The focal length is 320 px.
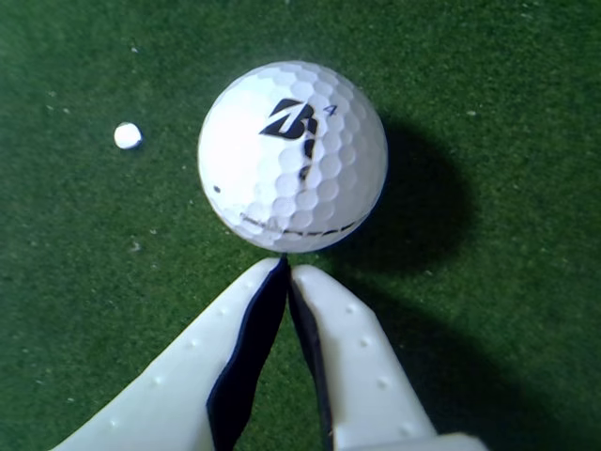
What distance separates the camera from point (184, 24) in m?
0.132

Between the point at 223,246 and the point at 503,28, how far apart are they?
0.431 ft

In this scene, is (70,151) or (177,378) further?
(70,151)

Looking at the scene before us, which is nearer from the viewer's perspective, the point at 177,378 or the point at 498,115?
the point at 177,378

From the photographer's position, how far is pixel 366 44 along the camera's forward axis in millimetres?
123

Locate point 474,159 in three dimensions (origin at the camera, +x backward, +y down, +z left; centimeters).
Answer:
(-12.1, -3.2, -7.4)

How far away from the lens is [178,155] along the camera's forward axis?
13.6cm

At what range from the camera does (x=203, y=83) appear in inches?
5.20

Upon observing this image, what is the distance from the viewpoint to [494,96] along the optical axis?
118mm

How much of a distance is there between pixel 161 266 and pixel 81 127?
2.72 inches

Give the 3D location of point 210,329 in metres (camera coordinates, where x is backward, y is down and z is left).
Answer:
(-0.077, 0.019, 0.015)

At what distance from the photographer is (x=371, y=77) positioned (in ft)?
0.405

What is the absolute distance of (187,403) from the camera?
0.062 metres

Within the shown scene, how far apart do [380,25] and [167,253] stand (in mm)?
122

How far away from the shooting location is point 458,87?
120 millimetres

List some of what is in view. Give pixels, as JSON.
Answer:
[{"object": "white golf ball", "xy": [292, 155]}]
